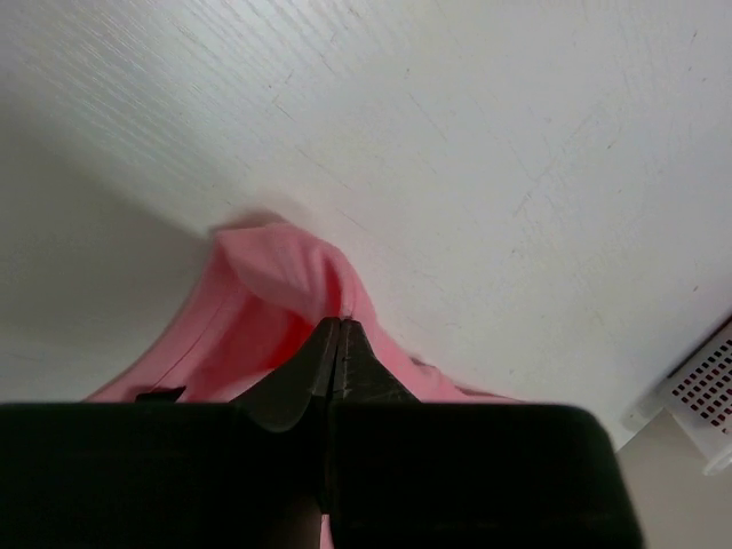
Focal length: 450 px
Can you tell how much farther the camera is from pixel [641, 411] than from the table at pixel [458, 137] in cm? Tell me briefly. It's 48.1 cm deeper.
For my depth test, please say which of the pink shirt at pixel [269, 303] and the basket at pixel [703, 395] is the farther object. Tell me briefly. I think the basket.
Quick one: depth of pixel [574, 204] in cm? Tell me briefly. About 25.0 cm from the camera.
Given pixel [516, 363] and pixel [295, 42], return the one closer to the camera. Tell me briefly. It looks like pixel [295, 42] is nearer.
